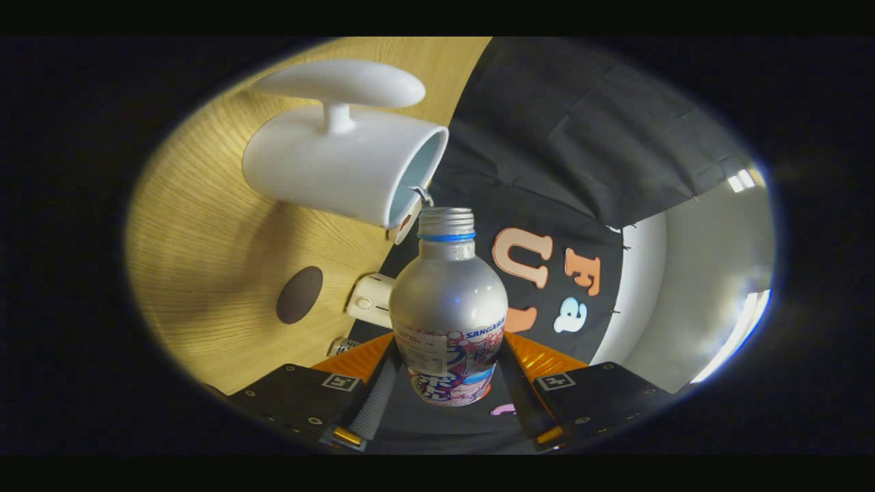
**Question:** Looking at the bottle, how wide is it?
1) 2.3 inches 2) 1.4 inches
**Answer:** 1

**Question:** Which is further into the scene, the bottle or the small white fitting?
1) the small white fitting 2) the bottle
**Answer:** 1

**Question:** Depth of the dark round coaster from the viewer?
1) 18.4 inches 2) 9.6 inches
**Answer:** 2

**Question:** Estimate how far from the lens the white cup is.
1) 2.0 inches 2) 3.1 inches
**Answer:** 2

